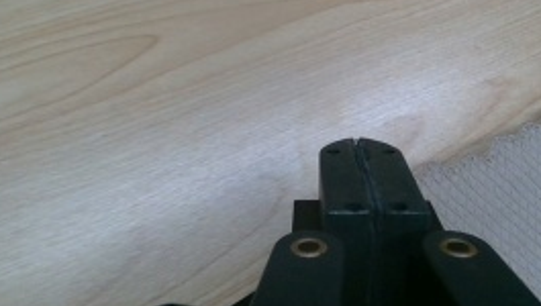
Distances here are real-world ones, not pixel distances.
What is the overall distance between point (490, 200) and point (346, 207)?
77 mm

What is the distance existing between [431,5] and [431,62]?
2.6 cm

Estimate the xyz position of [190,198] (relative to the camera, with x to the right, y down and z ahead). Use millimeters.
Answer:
(-23, 14, 134)

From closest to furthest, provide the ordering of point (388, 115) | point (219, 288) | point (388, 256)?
point (388, 256) → point (219, 288) → point (388, 115)

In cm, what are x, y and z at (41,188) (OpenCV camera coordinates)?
(-6.6, 1.0, 13.4)

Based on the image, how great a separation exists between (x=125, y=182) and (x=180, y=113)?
27 millimetres

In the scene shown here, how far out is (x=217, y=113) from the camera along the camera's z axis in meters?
0.144

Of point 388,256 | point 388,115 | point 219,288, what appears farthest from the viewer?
point 388,115

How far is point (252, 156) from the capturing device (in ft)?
0.455

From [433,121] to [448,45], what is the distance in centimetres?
3.2

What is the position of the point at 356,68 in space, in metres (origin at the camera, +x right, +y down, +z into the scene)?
(0.030, -0.029, 0.151)

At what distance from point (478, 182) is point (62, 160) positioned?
0.128 m

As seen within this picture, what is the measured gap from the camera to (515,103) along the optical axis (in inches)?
5.77

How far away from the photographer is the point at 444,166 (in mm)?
138

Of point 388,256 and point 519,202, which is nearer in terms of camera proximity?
point 388,256

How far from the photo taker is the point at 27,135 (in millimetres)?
140

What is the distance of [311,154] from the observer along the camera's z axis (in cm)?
13.9

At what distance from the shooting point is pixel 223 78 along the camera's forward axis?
0.148 metres

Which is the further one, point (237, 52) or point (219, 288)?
point (237, 52)

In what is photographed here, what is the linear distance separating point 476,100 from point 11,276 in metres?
0.151

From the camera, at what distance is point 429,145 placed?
0.461 ft

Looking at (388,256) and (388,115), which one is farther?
(388,115)

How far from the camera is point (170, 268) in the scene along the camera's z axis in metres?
0.126
